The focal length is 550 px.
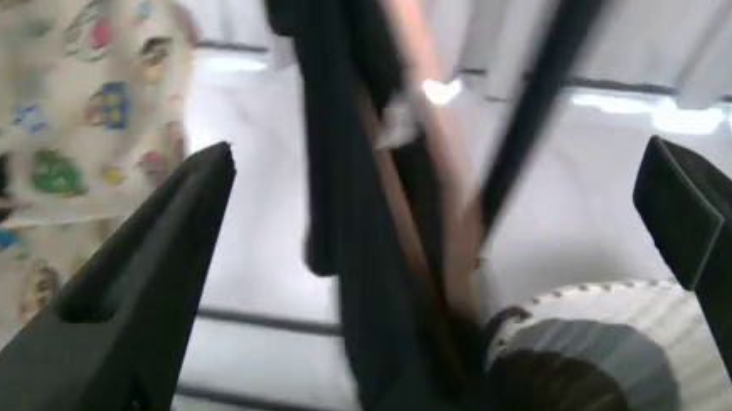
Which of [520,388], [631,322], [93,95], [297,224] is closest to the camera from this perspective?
[93,95]

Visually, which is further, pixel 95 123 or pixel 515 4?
pixel 515 4

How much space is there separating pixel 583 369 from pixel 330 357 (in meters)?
0.486

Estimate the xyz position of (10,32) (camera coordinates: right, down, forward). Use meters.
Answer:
(-0.252, -0.123, 0.389)

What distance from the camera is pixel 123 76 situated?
51.4 cm

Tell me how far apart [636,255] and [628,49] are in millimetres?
491

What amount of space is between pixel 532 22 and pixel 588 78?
1.016ft

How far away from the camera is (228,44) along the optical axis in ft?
4.720

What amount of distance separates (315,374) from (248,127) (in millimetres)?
617

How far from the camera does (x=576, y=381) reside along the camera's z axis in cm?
97.7

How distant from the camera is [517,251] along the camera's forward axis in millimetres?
1219

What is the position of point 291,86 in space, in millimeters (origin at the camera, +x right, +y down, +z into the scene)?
(-189, -309, 1407)

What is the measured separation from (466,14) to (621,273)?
2.215 feet

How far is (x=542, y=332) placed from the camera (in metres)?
0.902

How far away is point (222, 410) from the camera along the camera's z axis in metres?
1.095

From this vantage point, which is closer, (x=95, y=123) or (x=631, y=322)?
(x=95, y=123)

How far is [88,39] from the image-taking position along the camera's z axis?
1.518 feet

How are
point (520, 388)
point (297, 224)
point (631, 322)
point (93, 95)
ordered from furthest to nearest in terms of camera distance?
point (297, 224) > point (520, 388) > point (631, 322) > point (93, 95)

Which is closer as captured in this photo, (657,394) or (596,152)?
(657,394)

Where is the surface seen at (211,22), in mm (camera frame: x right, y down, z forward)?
(-396, -471, 1392)

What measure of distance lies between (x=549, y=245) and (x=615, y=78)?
1.597 feet

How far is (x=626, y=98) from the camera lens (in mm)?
1361

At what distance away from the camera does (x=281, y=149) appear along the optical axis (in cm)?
133.7
